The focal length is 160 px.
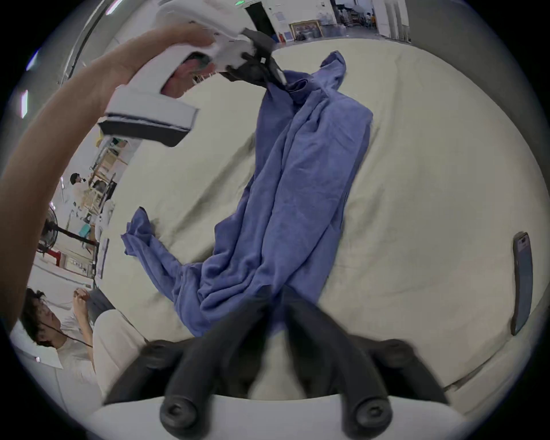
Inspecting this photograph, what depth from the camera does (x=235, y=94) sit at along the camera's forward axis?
410mm

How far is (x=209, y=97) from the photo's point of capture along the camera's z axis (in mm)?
509

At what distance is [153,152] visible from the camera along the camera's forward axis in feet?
1.604

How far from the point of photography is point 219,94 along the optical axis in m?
0.479

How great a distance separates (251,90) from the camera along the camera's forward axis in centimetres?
38.3
